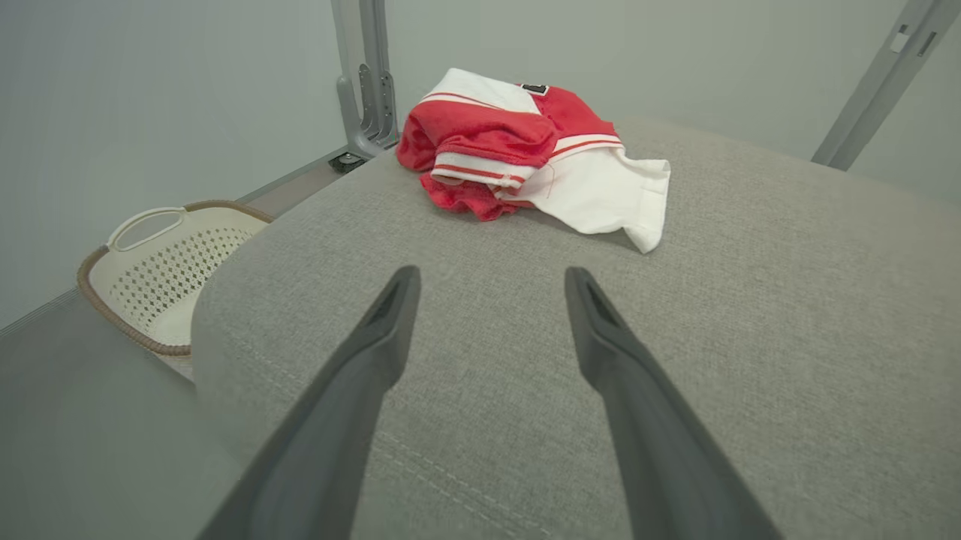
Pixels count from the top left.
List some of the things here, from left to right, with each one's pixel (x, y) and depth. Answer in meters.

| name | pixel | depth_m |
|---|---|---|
| white plastic laundry basket | [149, 288] | 0.577 |
| red and white jacket | [489, 148] | 0.243 |

